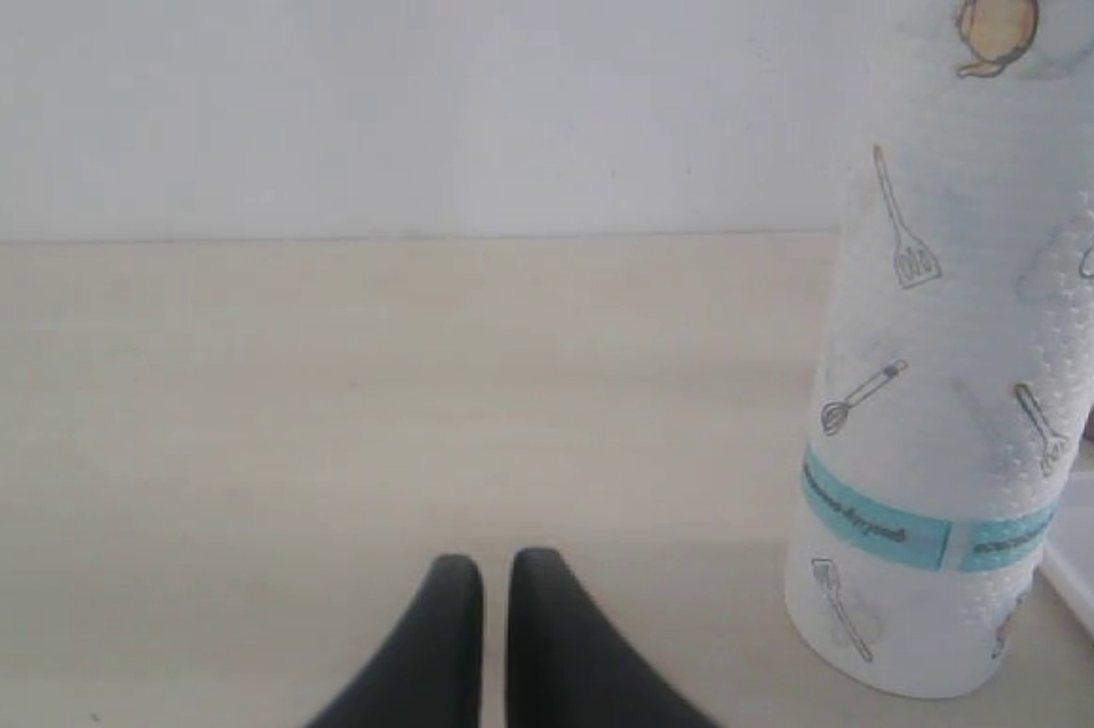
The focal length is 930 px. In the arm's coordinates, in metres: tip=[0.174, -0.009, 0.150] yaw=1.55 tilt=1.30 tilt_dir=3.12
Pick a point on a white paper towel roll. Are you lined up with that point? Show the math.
White paper towel roll: at (956, 342)
Going straight down, the gripper lands: below the picture
Gap right in the picture ≈ 0.128 m
Gap up in the picture ≈ 0.146 m
Picture right, in the arm's axes = (cos(yaw), sin(yaw)) = (cos(1.55), sin(1.55)) = (0.021, 1.000)
Picture up, in the arm's axes = (-sin(yaw), cos(yaw)) = (-1.000, 0.021)
Move = gap right × picture right + gap up × picture up = 0.128 × (0.021, 1.000) + 0.146 × (-1.000, 0.021) = (-0.143, 0.131) m
Target = tip + move = (0.174, -0.009) + (-0.143, 0.131) = (0.031, 0.122) m
Distance to move = √((-0.143)² + 0.131²) = 0.194 m
Lined up (within 0.02 m)? 0.194 ≥ 0.02, so no
